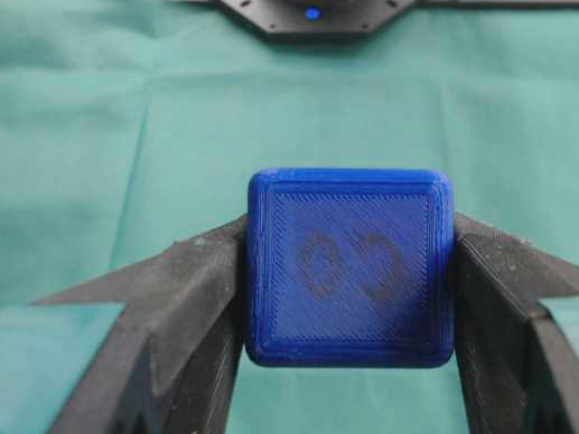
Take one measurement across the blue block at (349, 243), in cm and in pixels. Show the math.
Real span ≈ 4.4 cm
Edges: (349, 170), (349, 366)
Apparent span = 366 − 170 = 196 px
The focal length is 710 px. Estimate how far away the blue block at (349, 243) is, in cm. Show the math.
Depth = focal length × real span / apparent span = 710 × 4.4 / 196 = 15.9 cm
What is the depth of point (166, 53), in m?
0.61
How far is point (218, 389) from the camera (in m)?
0.14
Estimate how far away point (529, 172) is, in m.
0.54
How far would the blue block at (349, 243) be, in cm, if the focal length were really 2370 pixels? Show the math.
Depth = focal length × real span / apparent span = 2370 × 4.4 / 196 = 53.2 cm
